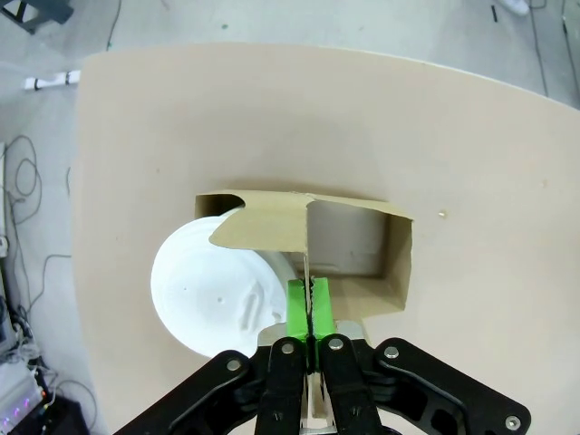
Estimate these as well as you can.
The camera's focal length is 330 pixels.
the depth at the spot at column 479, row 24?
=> around 105.0 cm
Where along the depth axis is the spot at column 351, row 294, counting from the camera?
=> around 32.9 cm
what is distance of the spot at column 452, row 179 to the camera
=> around 33.6 cm
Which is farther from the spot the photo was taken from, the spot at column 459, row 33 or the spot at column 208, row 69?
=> the spot at column 459, row 33
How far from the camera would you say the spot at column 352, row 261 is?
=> around 35.4 cm
